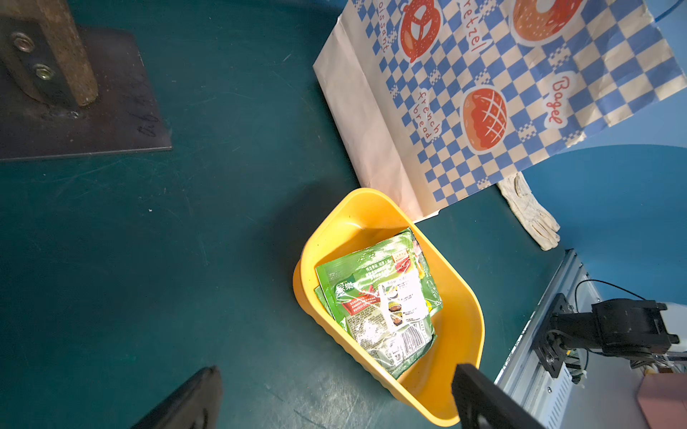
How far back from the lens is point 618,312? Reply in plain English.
Point 618,312 is at a depth of 407 mm.
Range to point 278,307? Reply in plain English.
Point 278,307 sits 256 mm from the camera.
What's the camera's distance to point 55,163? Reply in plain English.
The camera sees point 55,163 at a depth of 206 mm.
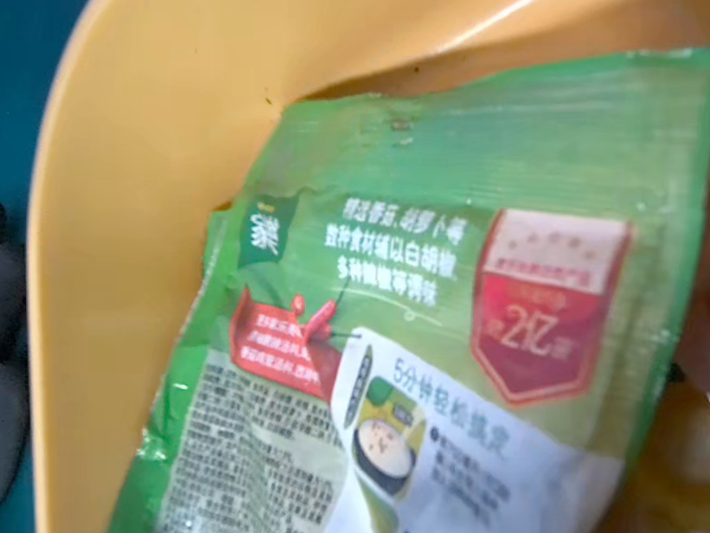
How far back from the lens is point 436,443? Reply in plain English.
Point 436,443 is at a depth of 92 mm.
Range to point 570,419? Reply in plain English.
Point 570,419 sits 80 mm from the camera.
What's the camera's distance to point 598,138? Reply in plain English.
The camera sees point 598,138 at a depth of 91 mm.
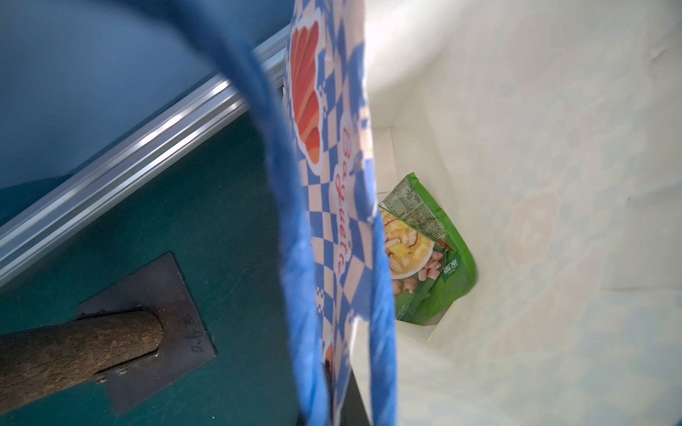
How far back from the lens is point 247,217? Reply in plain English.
Point 247,217 is at a depth of 324 mm.
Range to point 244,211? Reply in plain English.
Point 244,211 sits 325 mm from the camera.
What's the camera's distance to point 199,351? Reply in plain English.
The camera sees point 199,351 at a depth of 304 mm.
